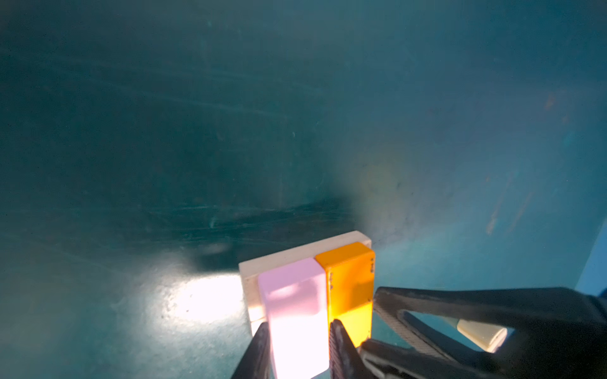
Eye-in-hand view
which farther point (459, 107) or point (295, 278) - point (459, 107)
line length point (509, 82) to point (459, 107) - 2in
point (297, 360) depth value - 4in
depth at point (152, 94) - 3in
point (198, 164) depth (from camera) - 4in
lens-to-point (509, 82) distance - 6in
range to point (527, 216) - 9in
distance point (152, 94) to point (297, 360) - 5in
